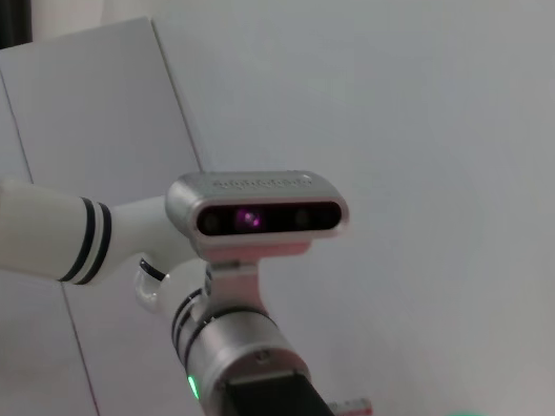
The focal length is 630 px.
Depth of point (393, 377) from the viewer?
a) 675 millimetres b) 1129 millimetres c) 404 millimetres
b
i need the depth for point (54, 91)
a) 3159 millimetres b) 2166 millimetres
b
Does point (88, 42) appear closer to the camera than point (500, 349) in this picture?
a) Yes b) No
b
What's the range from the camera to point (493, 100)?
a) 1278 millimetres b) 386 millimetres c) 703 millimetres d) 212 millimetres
c
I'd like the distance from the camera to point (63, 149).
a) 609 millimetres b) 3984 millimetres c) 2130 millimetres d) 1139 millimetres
c
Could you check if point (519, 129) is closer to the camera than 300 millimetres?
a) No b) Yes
a
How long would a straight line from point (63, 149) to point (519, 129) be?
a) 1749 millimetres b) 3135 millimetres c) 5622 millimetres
a
